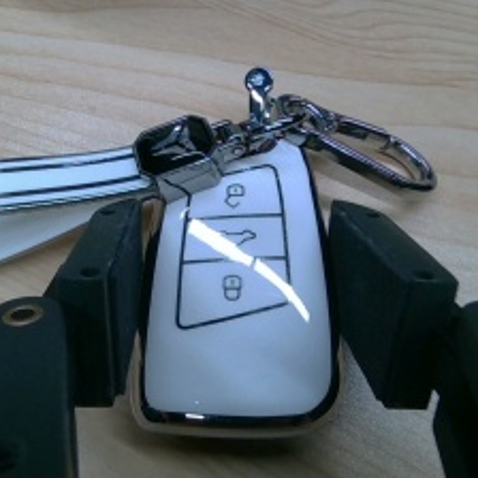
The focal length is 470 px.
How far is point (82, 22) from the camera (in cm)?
15.1
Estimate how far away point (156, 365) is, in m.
0.082
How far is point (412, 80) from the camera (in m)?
0.141
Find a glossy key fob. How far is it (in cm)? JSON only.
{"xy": [237, 363], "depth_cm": 8.1}
